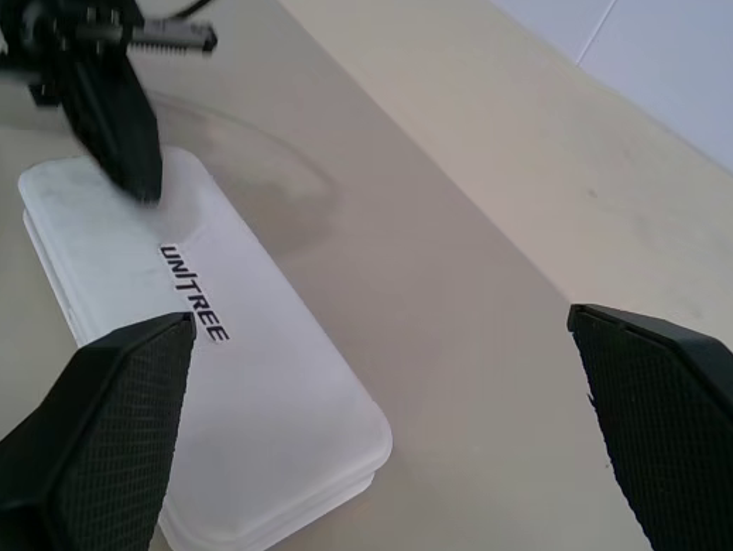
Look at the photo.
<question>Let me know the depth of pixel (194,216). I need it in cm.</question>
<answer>I'd estimate 27.6 cm.</answer>
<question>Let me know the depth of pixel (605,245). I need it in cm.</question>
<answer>I'd estimate 46.3 cm.</answer>
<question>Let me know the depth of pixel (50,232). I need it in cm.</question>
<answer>I'd estimate 24.4 cm.</answer>
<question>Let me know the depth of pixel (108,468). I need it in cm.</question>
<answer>I'd estimate 6.4 cm.</answer>
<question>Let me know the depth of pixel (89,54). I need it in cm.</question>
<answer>I'd estimate 23.8 cm.</answer>
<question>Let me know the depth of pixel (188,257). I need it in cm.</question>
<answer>I'd estimate 25.7 cm.</answer>
